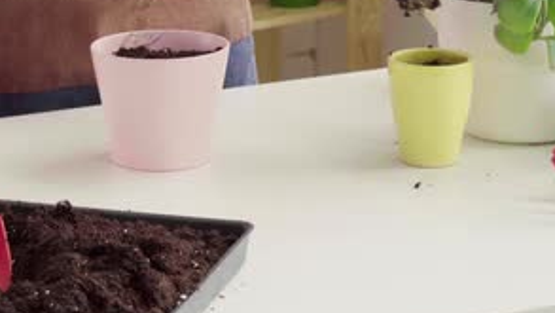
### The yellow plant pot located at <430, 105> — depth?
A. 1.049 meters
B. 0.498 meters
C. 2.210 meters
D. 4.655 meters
C.

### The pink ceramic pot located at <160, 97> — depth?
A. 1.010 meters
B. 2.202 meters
B.

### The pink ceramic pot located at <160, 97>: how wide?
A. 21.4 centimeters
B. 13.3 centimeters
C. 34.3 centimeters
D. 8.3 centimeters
B.

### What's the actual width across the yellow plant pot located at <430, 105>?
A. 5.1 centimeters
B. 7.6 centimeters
B.

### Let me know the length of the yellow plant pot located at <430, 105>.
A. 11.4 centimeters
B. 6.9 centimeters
A.

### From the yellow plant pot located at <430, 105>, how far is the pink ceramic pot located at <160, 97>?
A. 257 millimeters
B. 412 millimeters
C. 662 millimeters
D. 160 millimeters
A.

